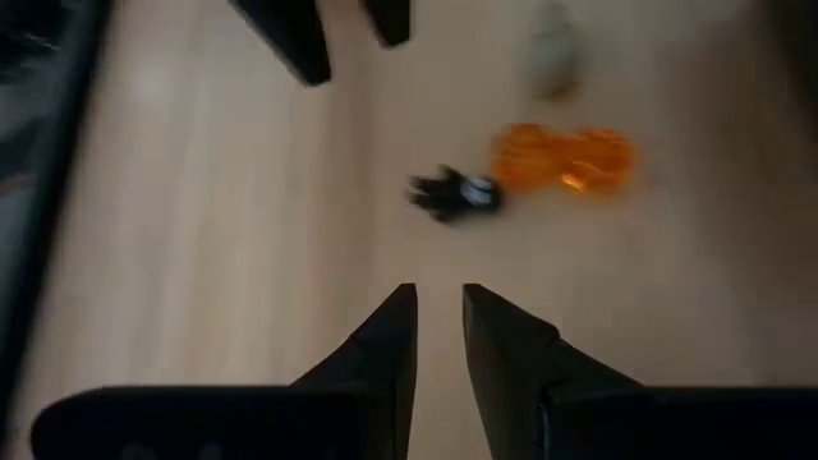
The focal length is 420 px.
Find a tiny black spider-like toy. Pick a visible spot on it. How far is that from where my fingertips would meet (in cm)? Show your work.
Where the fingertips would meet: pixel (450, 306), depth ~ 11.0 cm
Tiny black spider-like toy: pixel (453, 196), depth ~ 15.0 cm
Ahead = object depth - fingertip depth = 15.0 - 11.0 = 4.0 cm
Right of the fingertips ~ 0.5 cm
Down from the fingertips ~ -3.3 cm
Straight-line distance = sqrt(ahead**2 + right**2 + down**2) = sqrt(4.0**2 + 0.5**2 + (-3.3)**2) = 5.2 cm
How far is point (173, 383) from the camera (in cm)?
20.5
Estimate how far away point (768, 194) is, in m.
0.113
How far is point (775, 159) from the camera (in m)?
0.115
